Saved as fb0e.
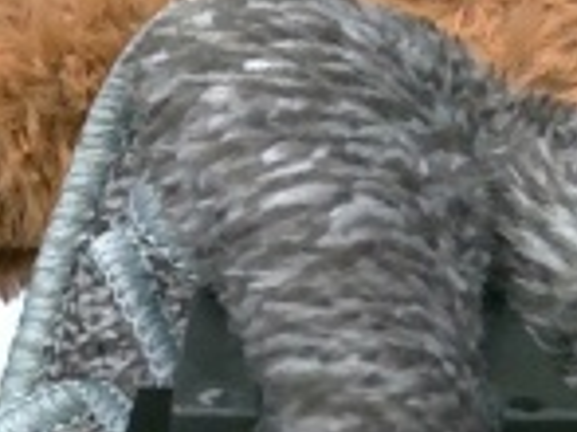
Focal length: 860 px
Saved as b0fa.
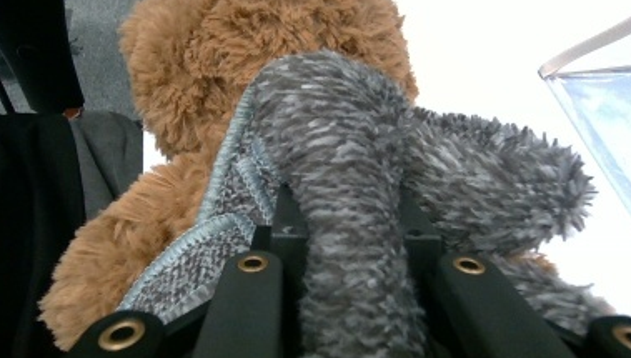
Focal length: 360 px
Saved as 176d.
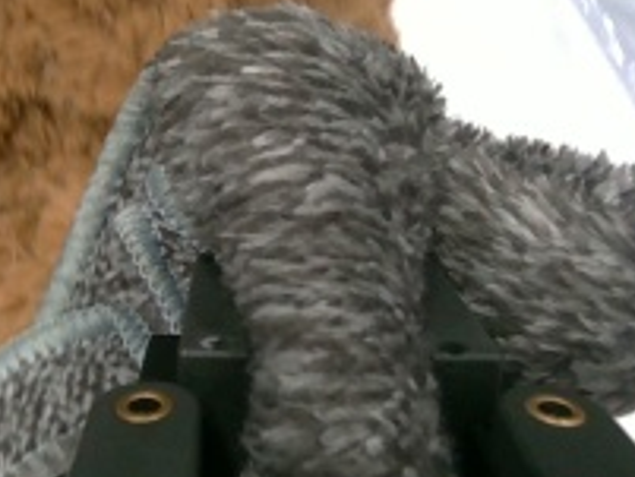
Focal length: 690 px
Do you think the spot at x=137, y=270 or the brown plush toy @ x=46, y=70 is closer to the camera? spot at x=137, y=270
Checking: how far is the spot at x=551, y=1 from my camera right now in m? 0.338
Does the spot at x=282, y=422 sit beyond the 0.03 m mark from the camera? Yep.
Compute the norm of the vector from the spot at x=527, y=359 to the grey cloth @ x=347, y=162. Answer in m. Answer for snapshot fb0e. 0.026
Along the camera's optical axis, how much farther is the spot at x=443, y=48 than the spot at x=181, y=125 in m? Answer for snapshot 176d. 0.212
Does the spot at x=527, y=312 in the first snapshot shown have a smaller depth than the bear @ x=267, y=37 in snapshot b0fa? Yep.
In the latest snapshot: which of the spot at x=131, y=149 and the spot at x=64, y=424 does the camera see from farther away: spot at x=131, y=149
